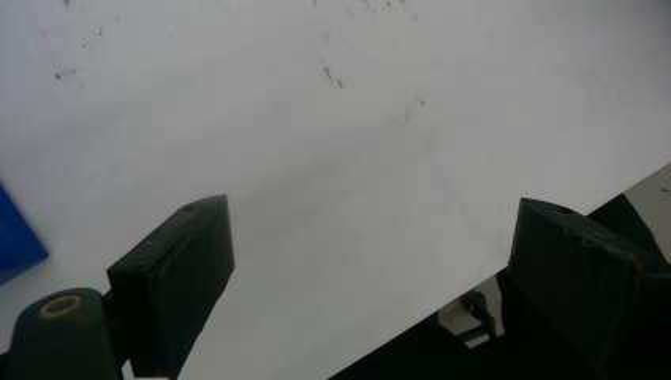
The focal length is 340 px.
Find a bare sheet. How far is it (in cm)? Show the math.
Pixel: (333, 143)
Endpoints: (8, 190), (622, 190)
Span in the image = 622 - 8 = 614 px
Physical span ~ 37.9 cm
Distance = focal length * physical span / span in the image = 340 * 37.9 / 614 = 21.0 cm
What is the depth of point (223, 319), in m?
0.198
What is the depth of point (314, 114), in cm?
20.4
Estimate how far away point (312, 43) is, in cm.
20.3
